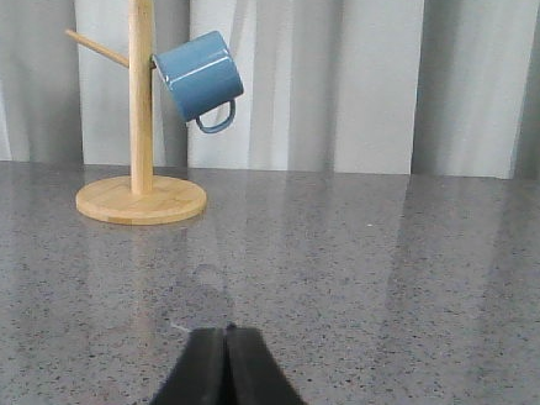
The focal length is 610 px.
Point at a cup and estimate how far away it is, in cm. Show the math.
Position in the image: (197, 72)
Edges: (174, 99), (236, 70)
Span in the image = √((236 - 174)² + (99 - 70)²) = 68 px
Real span ≈ 6.5 cm
Depth = focal length × real span / span in the image = 610 × 6.5 / 68 = 58.3 cm
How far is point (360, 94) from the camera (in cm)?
72.6
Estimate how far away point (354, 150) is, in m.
0.75
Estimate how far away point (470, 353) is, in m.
0.38
